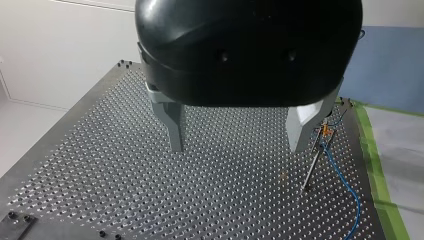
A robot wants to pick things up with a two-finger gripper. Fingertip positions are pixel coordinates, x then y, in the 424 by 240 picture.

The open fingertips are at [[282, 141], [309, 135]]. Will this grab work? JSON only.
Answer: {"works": false, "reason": "misses"}

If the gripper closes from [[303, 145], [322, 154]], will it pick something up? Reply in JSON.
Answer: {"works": false, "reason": "misses"}

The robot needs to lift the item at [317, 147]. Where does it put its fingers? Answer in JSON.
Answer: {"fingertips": [[312, 136], [329, 144]]}

